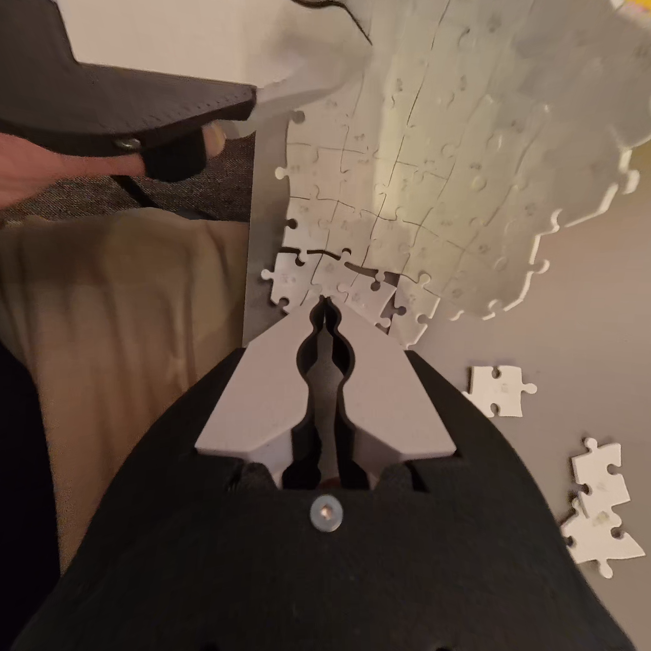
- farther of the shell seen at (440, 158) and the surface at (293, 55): The shell seen at (440, 158)
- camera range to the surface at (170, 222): 18.1 centimeters
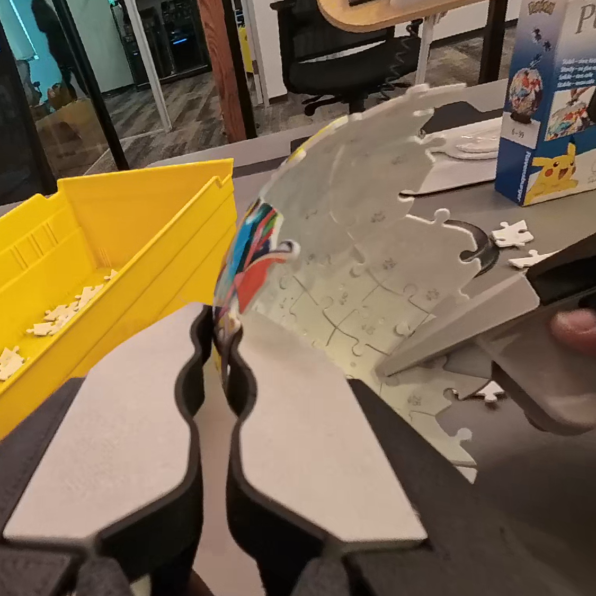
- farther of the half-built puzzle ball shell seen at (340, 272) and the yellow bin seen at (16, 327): The yellow bin
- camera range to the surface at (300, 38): 207.2 centimeters
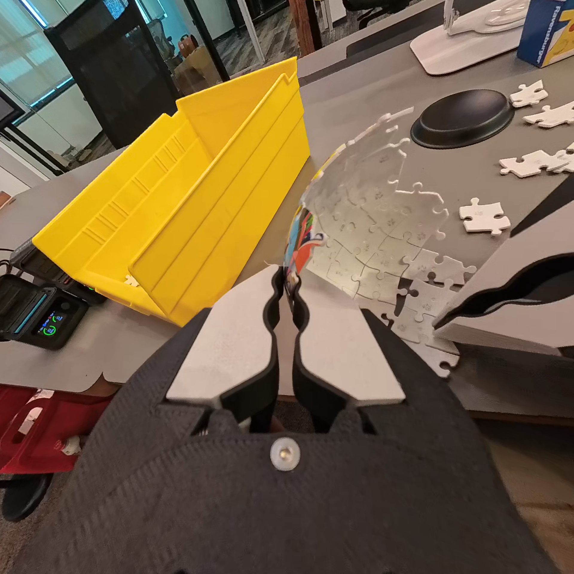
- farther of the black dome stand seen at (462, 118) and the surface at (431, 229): The black dome stand seen at (462, 118)
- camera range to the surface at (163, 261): 17.3 centimeters
